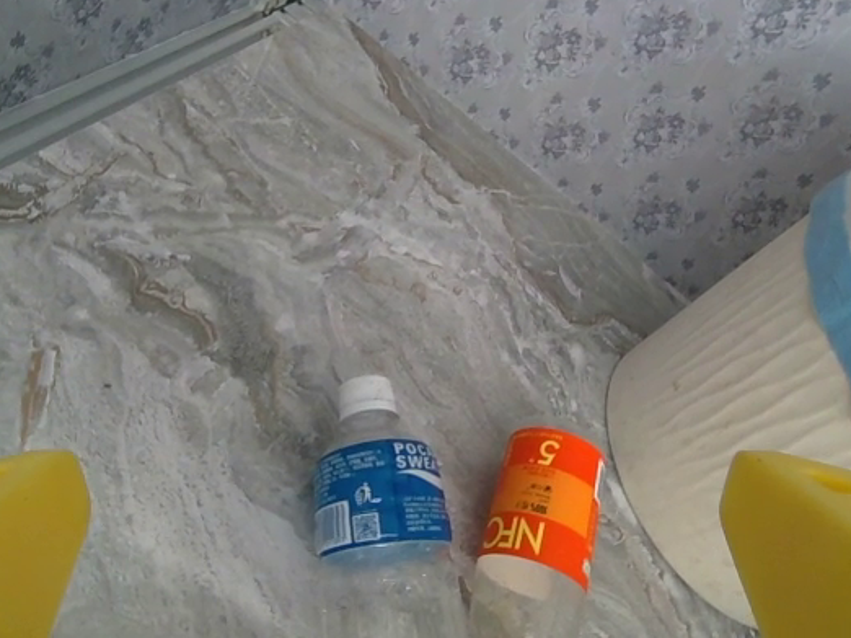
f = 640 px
### Hauling the orange-label bottle @ 546,491 over to the blue-labelled bottle @ 380,516, which side of the orange-label bottle @ 546,491 is the leading side, left or right?
left

### To start with the rightmost of the two items in the image, which should the arm pick up, the blue-labelled bottle @ 380,516 or the orange-label bottle @ 546,491?
the orange-label bottle

